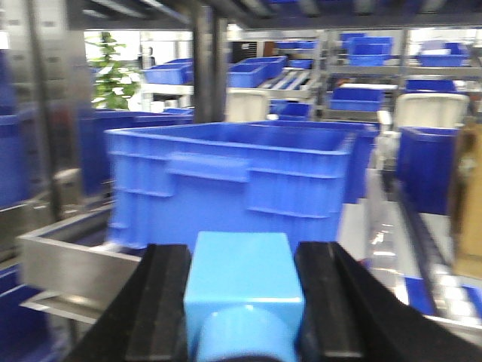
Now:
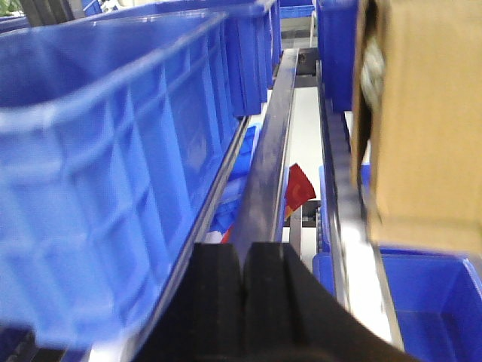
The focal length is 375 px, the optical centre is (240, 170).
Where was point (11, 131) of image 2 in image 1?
[322, 156]
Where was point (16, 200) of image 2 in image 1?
[305, 187]
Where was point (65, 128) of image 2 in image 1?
[338, 160]
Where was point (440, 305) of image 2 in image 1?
out of view
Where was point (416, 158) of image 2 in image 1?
out of view
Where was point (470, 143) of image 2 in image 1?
out of view
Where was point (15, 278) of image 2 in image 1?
[279, 230]
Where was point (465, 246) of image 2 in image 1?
out of view
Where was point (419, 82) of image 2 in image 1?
out of view
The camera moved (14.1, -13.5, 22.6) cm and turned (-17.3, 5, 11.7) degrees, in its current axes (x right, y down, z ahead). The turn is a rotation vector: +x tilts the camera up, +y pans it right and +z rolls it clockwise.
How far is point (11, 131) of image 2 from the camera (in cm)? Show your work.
Match in image 1: (322, 156)
Lens distortion: small
Without the rotation = (322, 156) rotated by (17.3, -5, -11.7) degrees = (276, 25)
Disparity in x = 276 − 11 = 265 px
Pixels from centre = 276 − 240 = 36 px
Depth = (focal length × move right − pixels from centre × move ahead) ÷ disparity = (375 × 14.1 − 36 × 22.6) ÷ 265 = (5287.5 − 813.6) ÷ 265 = 4473.9 ÷ 265 = 16.9 cm
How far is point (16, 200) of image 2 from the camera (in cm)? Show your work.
Match in image 1: (305, 187)
Lens distortion: small
Without the rotation = (305, 187) rotated by (17.3, -5, -11.7) degrees = (264, 62)
Disparity in x = 264 − 16 = 248 px
Pixels from centre = 264 − 240 = 24 px
Depth = (focal length × move right − pixels from centre × move ahead) ÷ disparity = (375 × 14.1 − 24 × 22.6) ÷ 248 = (5287.5 − 542.4) ÷ 248 = 4745.1 ÷ 248 = 19.1 cm
